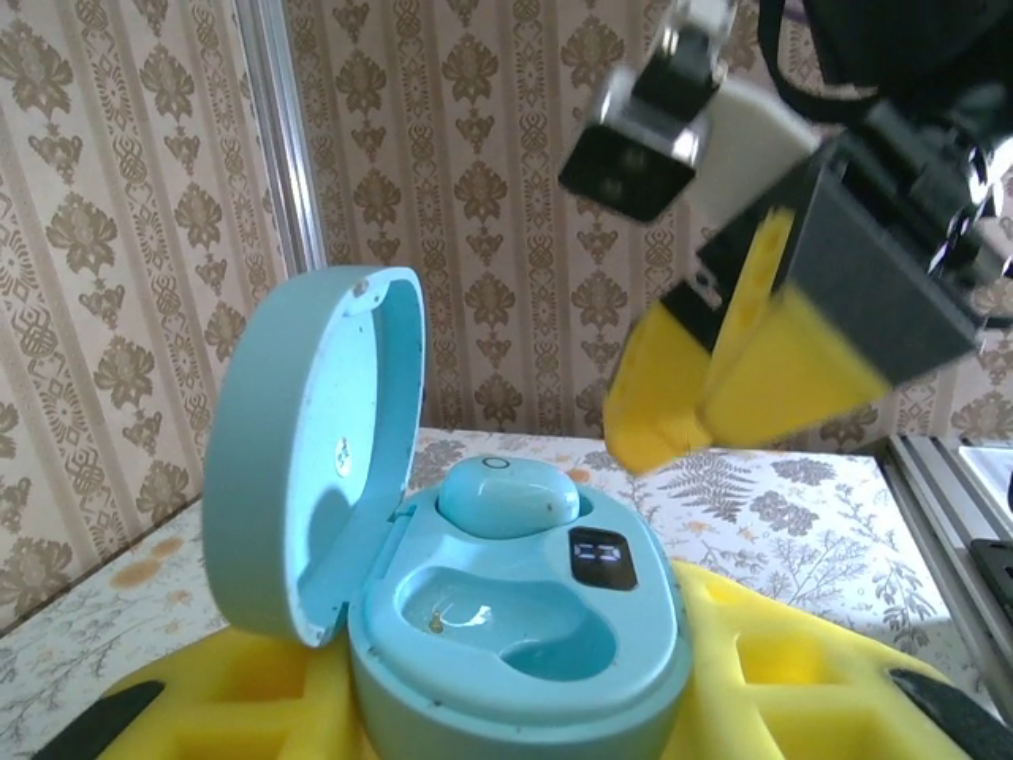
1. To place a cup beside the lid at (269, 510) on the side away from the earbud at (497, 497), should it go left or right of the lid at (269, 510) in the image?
left
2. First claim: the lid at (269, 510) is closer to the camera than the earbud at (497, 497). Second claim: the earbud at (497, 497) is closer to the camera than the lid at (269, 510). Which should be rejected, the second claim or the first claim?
the second claim
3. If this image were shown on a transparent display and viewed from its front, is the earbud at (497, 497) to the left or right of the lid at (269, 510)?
right
